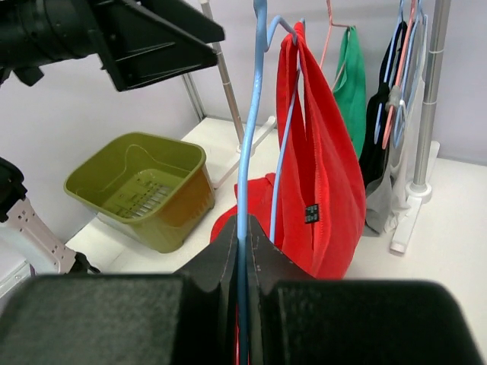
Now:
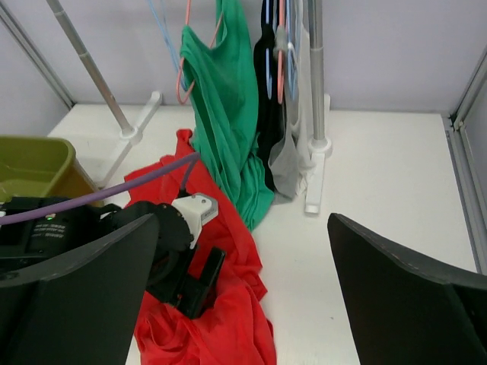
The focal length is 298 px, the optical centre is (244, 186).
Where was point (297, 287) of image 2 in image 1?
hidden
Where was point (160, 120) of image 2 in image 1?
[272, 141]
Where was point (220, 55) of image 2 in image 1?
[337, 97]
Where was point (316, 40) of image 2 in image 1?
[430, 96]
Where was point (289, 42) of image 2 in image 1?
[401, 100]
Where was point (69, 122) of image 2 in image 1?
[199, 131]
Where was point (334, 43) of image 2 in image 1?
[453, 95]
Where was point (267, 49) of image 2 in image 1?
[380, 103]
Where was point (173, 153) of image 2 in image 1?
[277, 173]
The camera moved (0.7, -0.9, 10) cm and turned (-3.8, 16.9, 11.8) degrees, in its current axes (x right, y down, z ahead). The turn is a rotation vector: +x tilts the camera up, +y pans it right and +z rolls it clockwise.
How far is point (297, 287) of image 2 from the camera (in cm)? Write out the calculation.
Match in image 1: hidden, so can't triangulate
Depth ≈ 51.2 cm
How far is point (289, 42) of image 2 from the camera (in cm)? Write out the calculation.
Match in image 1: (401, 100)
Lens distortion: small
With the camera's turn undone = (401, 100) rotated by (3.8, -16.9, -11.8) degrees = (284, 67)
Shift in y = 67 - 42 = 25 px
Pixels from centre = 67 - 186 = -119 px
Depth = (focal length × move down - pixels from centre × move ahead) / shift = (298 × (-0.9) - (-119) × 10) / 25 = (-268.2 - (-1190)) / 25 = 921.8 / 25 = 36.9 cm
